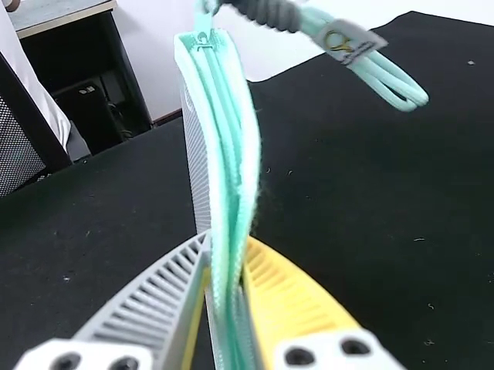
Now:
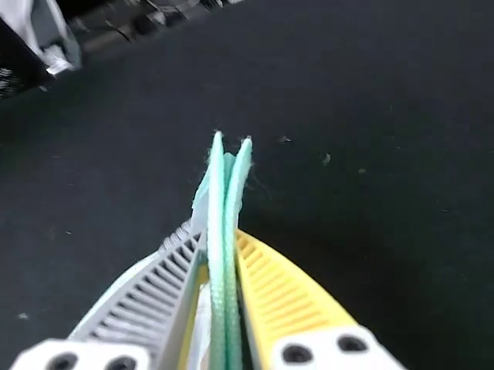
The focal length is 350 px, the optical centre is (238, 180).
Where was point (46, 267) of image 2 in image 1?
[76, 241]
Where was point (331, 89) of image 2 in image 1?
[268, 121]
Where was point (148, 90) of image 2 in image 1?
[150, 136]
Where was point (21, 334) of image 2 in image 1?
[54, 284]
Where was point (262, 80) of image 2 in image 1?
hidden
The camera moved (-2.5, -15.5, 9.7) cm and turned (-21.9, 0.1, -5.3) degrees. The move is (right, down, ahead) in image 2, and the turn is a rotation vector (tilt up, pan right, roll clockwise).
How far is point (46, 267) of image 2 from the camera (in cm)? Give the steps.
Same point in image 1: (76, 241)
Lens distortion: small
Corrected for the turn = (76, 241) rotated by (21.9, -0.1, 5.3) degrees = (74, 90)
Parallax in y = 90 - 267 = -177 px
Pixels from centre = 90 - 180 = -90 px
Depth = (focal length * move down - pixels from centre * move ahead) / parallax = (350 * (-15.5) - (-90) * 9.7) / (-177) = (-5425 - (-873)) / (-177) = -4552 / (-177) = 25.7 cm
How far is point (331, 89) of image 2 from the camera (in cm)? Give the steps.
Same point in image 1: (268, 121)
Lens distortion: small
Corrected for the turn = (268, 121) rotated by (21.9, -0.1, 5.3) degrees = (285, -30)
Parallax in y = -30 - 89 = -119 px
Pixels from centre = -30 - 180 = -210 px
Depth = (focal length * move down - pixels from centre * move ahead) / parallax = (350 * (-15.5) - (-210) * 9.7) / (-119) = (-5425 - (-2037)) / (-119) = -3388 / (-119) = 28.5 cm
